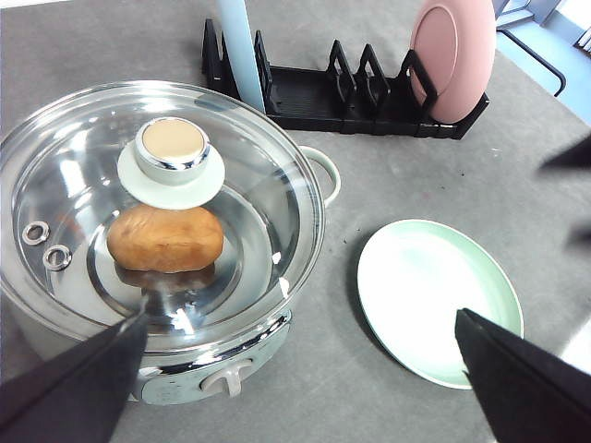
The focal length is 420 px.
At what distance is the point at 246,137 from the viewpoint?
397 mm

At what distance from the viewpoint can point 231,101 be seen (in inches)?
15.42

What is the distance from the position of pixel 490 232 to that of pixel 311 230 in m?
0.351

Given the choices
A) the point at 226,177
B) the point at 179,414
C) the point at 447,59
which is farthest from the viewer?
the point at 447,59

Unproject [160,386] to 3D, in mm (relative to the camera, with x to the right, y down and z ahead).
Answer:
(-98, 110, 280)

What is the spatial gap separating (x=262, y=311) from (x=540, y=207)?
53.1 cm

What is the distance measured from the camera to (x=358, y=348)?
1.442 feet

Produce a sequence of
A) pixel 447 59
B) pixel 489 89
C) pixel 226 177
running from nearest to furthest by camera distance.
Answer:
pixel 226 177 → pixel 447 59 → pixel 489 89

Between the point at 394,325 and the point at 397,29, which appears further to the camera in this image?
the point at 397,29

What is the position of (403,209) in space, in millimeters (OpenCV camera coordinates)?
(130, -15, 569)

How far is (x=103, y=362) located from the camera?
86 millimetres

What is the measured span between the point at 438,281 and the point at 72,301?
1.282ft

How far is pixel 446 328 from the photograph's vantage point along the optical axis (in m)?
0.479

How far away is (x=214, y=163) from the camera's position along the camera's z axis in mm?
299

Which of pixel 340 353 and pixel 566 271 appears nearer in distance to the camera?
pixel 340 353

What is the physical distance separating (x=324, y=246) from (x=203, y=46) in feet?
1.100

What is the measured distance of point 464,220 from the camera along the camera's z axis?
0.588 m

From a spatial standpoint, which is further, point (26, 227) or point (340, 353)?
point (340, 353)

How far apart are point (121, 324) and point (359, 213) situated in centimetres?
46.3

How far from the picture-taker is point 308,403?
39.4cm

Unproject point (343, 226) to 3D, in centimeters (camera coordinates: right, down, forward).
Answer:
(4.6, 0.7, 52.7)

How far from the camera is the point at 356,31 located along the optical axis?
2.617ft

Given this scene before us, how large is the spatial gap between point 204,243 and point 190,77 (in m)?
0.345
